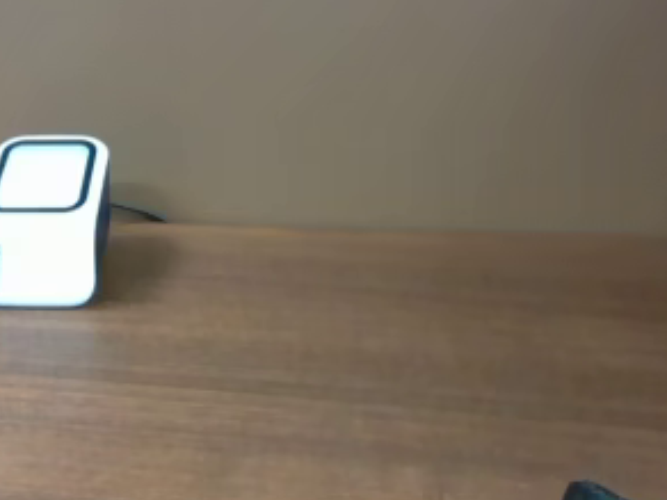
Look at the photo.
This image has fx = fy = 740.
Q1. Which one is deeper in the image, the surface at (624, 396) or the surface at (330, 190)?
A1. the surface at (330, 190)

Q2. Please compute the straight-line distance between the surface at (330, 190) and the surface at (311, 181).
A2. 1.7 cm

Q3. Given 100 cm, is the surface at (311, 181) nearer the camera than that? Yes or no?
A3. yes

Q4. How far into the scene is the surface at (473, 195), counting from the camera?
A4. 63.6 cm

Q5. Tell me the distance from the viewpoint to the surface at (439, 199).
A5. 63.6 cm

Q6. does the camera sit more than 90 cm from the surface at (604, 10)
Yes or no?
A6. no

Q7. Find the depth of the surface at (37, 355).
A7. 44.0 cm

